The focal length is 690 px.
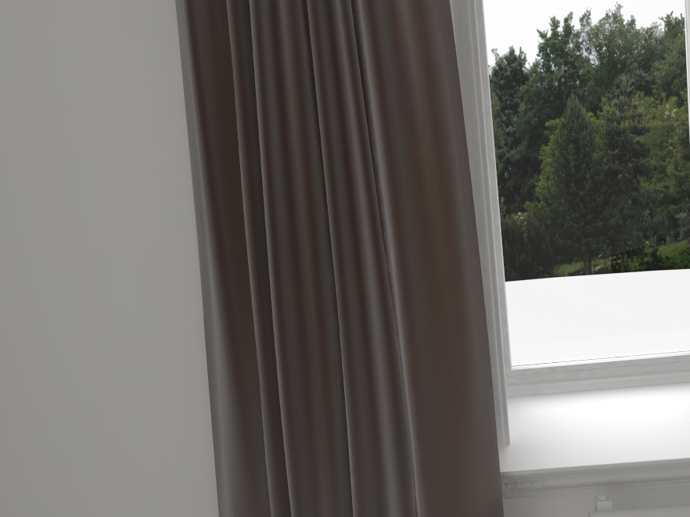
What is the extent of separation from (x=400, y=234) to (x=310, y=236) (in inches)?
6.0

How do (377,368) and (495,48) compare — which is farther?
(495,48)

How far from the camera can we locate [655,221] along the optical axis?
5.32ft

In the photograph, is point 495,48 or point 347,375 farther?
point 495,48

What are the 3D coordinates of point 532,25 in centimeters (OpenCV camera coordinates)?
(43, -53, 159)

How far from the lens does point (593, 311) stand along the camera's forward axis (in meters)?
1.66

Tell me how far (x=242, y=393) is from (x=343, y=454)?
21 centimetres

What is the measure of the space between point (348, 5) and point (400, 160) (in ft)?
0.86

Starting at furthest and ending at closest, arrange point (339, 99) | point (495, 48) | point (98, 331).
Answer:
point (495, 48) → point (98, 331) → point (339, 99)

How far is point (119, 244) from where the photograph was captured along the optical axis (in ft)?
4.40

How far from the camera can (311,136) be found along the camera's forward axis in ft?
3.83

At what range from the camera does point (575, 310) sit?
65.2 inches

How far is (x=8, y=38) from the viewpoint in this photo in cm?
131

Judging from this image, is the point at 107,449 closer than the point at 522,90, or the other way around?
the point at 107,449

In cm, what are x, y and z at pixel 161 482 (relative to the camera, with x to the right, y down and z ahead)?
(-37, 45, 139)

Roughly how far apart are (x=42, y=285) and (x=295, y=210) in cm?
55

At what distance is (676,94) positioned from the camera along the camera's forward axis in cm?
158

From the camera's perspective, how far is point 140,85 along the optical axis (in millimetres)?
1301

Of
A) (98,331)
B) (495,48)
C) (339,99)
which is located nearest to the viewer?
(339,99)

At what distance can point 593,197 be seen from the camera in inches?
63.9

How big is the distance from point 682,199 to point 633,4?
457 millimetres

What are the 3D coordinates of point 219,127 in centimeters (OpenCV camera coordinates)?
(-22, -22, 119)

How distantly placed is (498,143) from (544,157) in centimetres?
11
